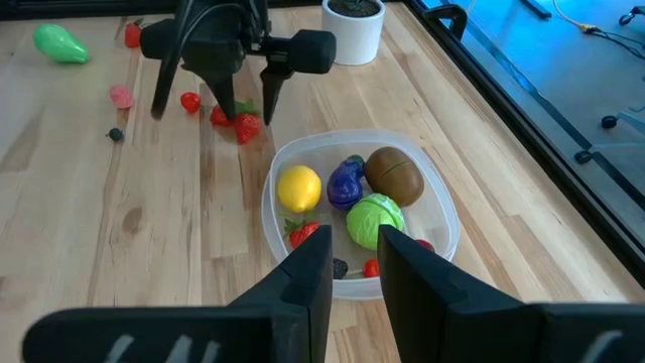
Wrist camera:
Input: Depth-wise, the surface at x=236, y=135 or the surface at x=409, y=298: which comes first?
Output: The surface at x=409, y=298 is closest.
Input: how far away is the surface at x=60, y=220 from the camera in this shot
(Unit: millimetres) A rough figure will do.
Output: 318 millimeters or so.
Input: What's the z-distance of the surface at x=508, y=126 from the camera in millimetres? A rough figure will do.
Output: Close to 458 millimeters.
